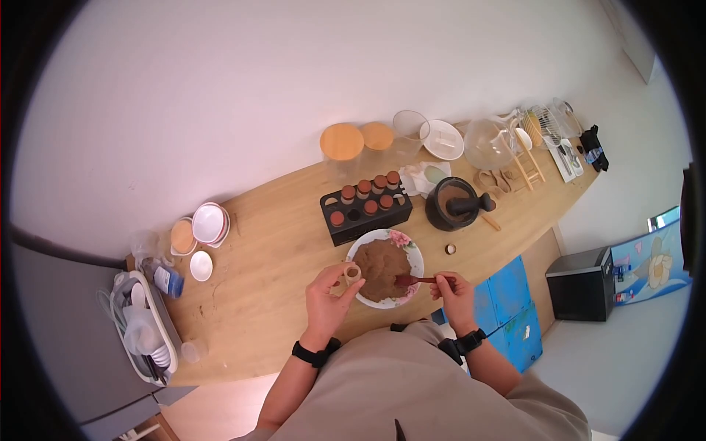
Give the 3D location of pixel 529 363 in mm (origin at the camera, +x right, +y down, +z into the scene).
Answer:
(1321, 1080, 1043)

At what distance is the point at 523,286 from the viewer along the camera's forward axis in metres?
1.166

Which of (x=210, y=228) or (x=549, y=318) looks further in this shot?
(x=549, y=318)

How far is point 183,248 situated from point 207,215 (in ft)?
0.459

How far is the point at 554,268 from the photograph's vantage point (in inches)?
57.99

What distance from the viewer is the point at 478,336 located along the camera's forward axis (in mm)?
353

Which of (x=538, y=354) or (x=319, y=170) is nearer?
(x=319, y=170)

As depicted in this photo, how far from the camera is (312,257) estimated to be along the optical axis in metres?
0.578

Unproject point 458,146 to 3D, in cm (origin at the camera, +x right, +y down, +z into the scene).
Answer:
(32.1, -22.9, 61.7)

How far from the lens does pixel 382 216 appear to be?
1.787 ft

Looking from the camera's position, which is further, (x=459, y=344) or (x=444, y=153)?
(x=444, y=153)

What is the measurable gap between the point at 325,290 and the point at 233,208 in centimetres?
41.7

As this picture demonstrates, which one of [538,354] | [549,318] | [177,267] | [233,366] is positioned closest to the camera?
[233,366]

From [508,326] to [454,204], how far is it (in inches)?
47.43

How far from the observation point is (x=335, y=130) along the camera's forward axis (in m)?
0.491

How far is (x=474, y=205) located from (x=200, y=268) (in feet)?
2.554

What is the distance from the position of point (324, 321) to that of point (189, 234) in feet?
1.611

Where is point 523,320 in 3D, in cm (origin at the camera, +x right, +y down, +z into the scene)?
(117.7, 69.5, 112.4)

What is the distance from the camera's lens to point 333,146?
483 millimetres

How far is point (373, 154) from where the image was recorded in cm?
59.9

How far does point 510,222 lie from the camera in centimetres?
64.1

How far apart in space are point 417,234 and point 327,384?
447 millimetres

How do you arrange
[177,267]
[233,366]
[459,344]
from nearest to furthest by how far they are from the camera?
[459,344] → [233,366] → [177,267]
